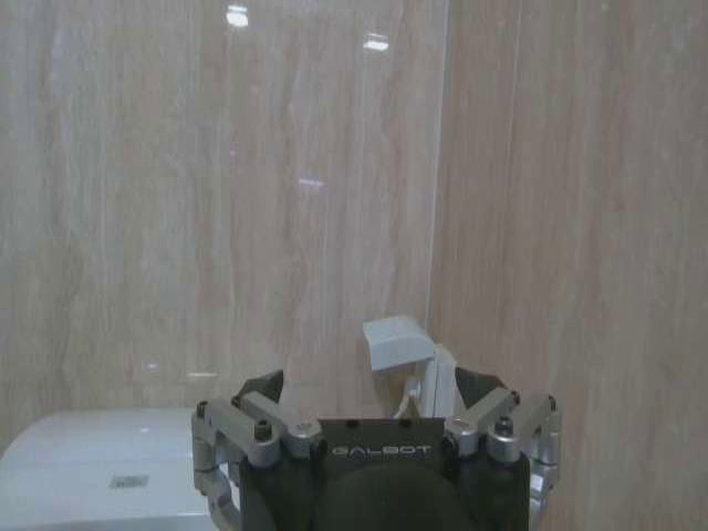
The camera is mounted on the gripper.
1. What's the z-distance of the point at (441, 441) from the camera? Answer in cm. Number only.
12.5
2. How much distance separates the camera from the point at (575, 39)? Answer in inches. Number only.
12.6
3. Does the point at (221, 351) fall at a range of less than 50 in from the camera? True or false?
true
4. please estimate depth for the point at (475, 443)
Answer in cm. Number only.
12.1
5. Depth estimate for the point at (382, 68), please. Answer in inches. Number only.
23.3
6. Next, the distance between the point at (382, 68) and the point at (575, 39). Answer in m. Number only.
0.328
